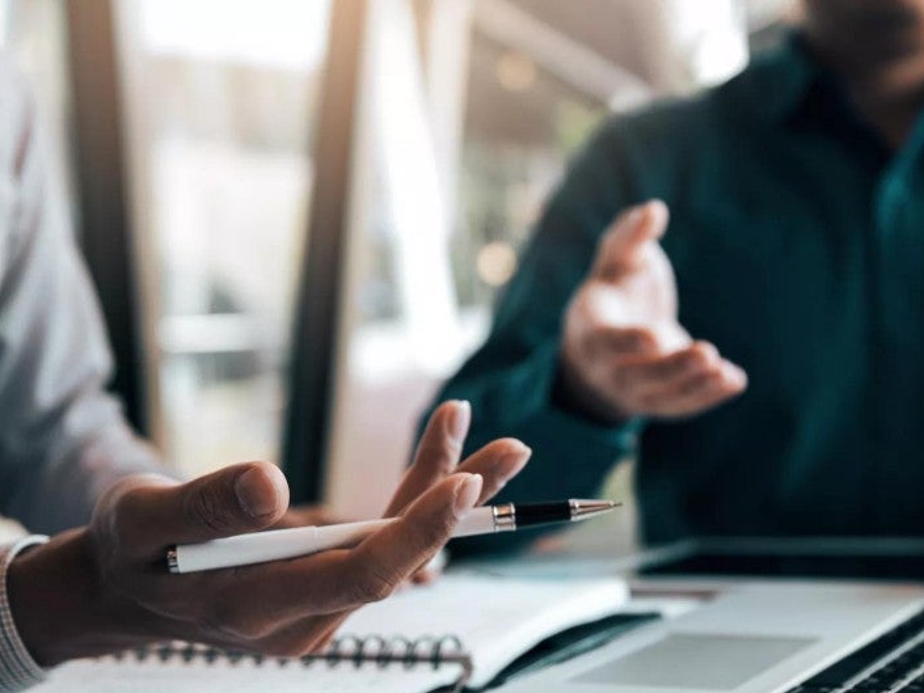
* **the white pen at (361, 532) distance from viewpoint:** 24.2 inches
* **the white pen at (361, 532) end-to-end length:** 6.0 inches
